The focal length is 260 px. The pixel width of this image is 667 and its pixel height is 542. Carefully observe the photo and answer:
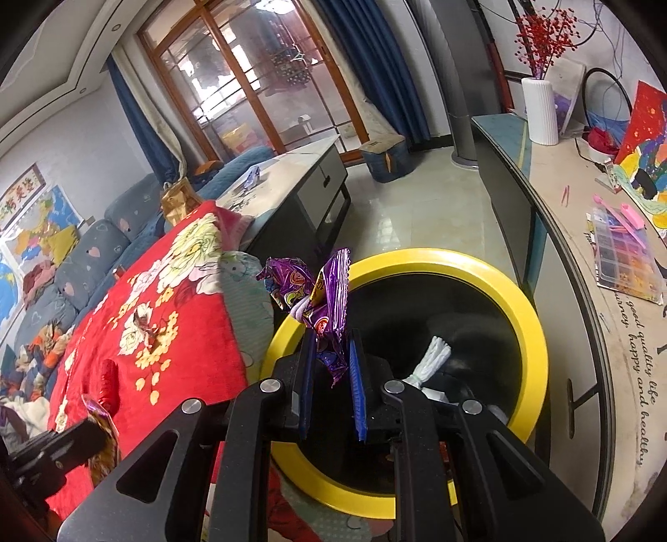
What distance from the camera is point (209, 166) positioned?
6.973ft

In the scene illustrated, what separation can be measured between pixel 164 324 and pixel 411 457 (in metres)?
0.34

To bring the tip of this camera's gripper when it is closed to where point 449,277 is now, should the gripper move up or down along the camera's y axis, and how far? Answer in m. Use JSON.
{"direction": "up", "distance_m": 0.033}

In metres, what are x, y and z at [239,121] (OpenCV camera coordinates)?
(-0.907, -1.506, 2.096)

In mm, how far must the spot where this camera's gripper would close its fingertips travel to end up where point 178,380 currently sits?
174

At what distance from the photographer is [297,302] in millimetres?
128

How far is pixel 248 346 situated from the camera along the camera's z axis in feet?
0.86

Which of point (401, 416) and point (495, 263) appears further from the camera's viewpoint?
point (495, 263)

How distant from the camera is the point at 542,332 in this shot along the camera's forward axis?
0.491 feet

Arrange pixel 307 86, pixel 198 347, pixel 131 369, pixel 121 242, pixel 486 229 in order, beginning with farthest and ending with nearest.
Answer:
pixel 121 242
pixel 307 86
pixel 486 229
pixel 131 369
pixel 198 347

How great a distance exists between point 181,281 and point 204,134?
8.768ft

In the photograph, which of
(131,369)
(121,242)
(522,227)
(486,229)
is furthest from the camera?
(121,242)

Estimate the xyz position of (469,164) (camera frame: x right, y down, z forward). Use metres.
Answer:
(0.843, -0.667, 1.300)

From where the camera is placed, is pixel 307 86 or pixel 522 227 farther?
pixel 307 86

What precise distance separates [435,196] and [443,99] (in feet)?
2.12

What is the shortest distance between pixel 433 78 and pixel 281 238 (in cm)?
157.1

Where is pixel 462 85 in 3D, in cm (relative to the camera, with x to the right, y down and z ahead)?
(71.7, -102.9, 97.2)

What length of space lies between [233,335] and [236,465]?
8.39 inches

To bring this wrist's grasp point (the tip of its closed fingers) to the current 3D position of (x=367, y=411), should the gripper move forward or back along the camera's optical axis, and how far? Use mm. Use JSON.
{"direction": "back", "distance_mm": 61}

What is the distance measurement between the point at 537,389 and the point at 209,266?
40.0cm

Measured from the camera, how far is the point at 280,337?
0.28 metres

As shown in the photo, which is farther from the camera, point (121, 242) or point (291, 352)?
point (121, 242)

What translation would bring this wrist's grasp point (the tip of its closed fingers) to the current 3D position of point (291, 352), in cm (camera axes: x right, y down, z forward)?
(-4.6, 5.2, 14.5)

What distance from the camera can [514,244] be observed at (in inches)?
23.54

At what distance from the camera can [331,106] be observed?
183.8 centimetres

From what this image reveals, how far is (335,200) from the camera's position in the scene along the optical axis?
1.34 m

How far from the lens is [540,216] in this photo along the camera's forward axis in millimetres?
371
